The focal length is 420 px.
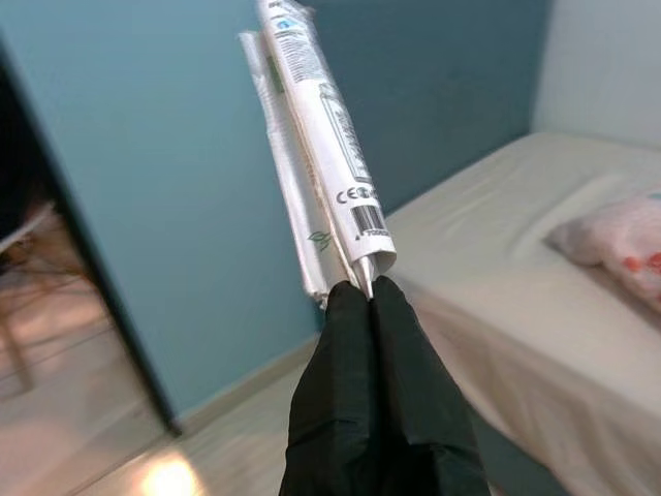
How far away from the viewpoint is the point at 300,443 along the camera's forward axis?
0.233ft

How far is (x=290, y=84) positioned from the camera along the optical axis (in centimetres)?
14.5

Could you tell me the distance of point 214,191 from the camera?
0.828 m

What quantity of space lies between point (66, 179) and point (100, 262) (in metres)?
0.166

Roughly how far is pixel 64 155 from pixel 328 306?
720 mm

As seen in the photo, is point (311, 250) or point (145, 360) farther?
point (145, 360)

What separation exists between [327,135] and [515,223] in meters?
0.872

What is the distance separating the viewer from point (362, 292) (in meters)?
0.101

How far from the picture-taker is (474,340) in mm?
714

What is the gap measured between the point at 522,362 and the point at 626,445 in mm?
160

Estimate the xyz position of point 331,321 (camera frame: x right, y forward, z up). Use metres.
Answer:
(-0.001, 0.086, -0.015)

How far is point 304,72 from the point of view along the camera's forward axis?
144 millimetres

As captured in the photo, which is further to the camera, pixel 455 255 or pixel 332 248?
pixel 455 255

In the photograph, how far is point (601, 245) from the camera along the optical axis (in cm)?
70.4

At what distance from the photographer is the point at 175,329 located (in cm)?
90.0

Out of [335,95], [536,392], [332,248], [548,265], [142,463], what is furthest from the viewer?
[142,463]

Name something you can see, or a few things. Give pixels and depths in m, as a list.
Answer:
- long white paper wrapper (322, 145): 0.129 m

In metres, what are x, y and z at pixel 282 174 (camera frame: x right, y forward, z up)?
(-0.018, 0.146, 0.025)
